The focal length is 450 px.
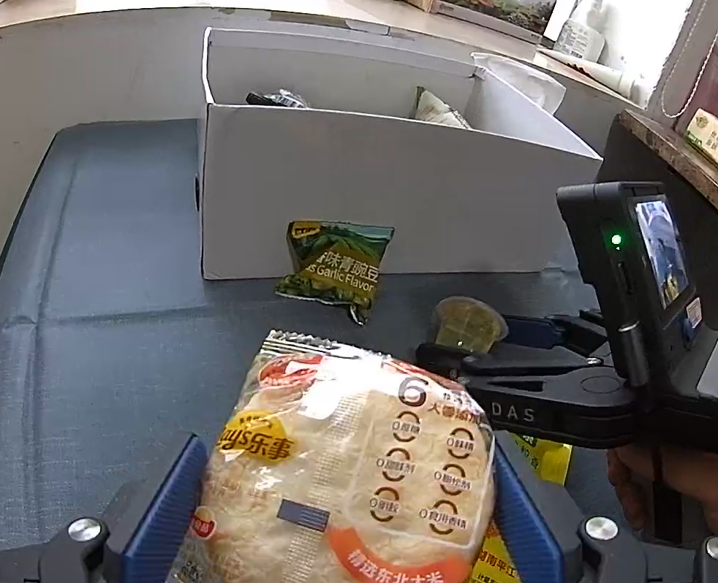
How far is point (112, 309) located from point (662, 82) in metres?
0.915

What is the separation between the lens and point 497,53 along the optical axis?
0.528 meters

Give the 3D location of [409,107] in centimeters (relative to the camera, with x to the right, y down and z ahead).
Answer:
(5.3, -19.4, 44.5)

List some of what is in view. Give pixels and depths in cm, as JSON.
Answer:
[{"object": "open white box", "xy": [390, 177], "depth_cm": 26.6}, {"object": "blue table", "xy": [96, 324], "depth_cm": 23.2}, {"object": "round rice cracker", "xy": [344, 514], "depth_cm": 9.3}]

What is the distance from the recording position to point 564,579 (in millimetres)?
64

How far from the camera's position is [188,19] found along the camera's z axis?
1.248ft

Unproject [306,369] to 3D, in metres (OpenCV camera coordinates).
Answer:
(-0.015, 0.022, 0.123)

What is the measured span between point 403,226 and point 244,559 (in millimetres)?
241

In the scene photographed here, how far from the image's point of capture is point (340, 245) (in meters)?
0.270

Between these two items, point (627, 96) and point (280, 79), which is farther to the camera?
point (627, 96)

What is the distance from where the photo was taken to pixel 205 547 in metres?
0.090

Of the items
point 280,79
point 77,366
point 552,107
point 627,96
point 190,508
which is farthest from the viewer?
point 627,96

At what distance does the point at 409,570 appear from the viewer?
85mm

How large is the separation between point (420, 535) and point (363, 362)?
5.0 cm

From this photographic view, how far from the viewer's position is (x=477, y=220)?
12.30 inches

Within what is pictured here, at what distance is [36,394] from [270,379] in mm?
164

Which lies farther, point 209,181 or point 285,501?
point 209,181

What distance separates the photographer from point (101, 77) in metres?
0.384
